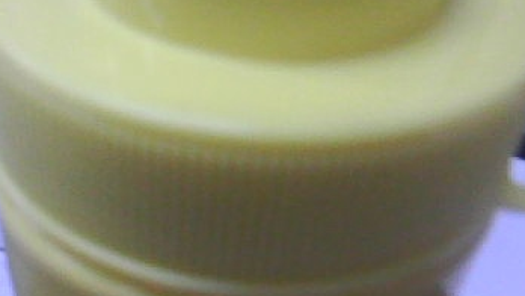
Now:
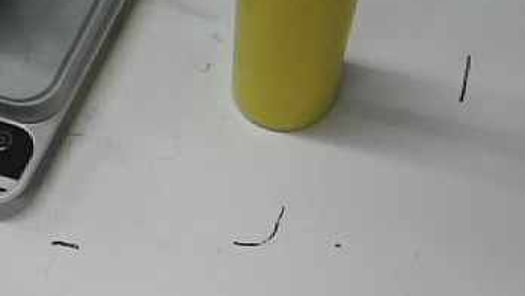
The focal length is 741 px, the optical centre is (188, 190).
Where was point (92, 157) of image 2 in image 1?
out of view
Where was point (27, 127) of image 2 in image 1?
out of view
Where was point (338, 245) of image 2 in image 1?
out of view
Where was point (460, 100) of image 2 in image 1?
out of view
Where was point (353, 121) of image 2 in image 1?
out of view
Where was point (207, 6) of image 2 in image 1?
out of view
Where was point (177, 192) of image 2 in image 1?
out of view
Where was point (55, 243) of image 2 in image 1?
out of view
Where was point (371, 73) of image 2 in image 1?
out of view
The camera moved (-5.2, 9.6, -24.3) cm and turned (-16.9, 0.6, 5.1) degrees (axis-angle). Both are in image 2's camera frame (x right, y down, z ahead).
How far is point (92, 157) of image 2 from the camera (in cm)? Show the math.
In image 1: out of view, so can't triangulate
Depth ~ 43.4 cm
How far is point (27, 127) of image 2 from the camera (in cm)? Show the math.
In image 1: out of view, so can't triangulate
Depth ~ 42.1 cm
